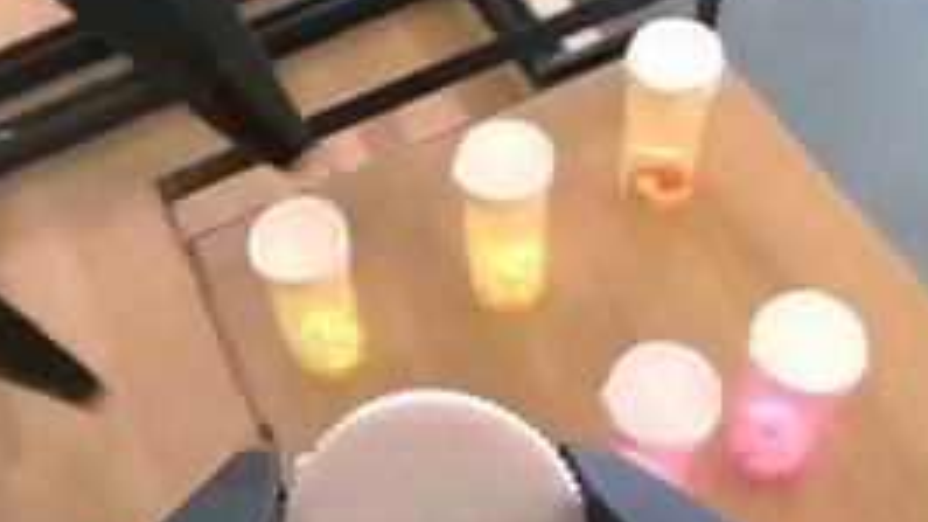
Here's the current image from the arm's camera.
Does moving the yellow bottle at pixel (x=677, y=57) to the image centre require decreasing its x-coordinate? Answer: Yes.
Which side of the image centre has room free of the yellow bottle at pixel (x=677, y=57), right or left? Answer: Left.
